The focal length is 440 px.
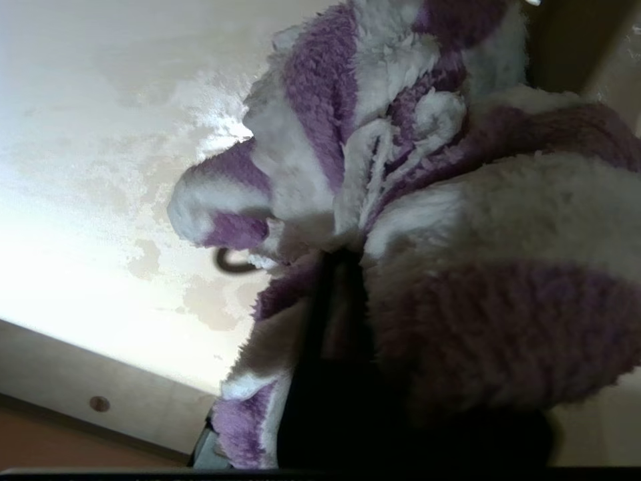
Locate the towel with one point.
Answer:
(448,234)

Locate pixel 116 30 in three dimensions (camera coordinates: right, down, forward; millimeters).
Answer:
(-89, -91, 193)

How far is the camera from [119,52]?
7.71 inches

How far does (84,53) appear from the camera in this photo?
0.647ft

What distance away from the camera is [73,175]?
0.701ft

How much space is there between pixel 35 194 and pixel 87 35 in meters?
0.080

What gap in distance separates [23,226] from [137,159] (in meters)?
0.071

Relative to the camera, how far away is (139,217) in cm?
21.8

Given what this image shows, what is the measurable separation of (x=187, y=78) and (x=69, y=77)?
0.054 m

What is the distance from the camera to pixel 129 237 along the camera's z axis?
221mm

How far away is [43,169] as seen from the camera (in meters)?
0.214

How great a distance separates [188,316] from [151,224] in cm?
5.2

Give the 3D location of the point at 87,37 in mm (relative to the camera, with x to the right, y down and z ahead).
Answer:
(-102, -89, 195)

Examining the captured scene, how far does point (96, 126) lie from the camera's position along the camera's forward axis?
0.206 meters

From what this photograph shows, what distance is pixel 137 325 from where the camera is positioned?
0.767 ft
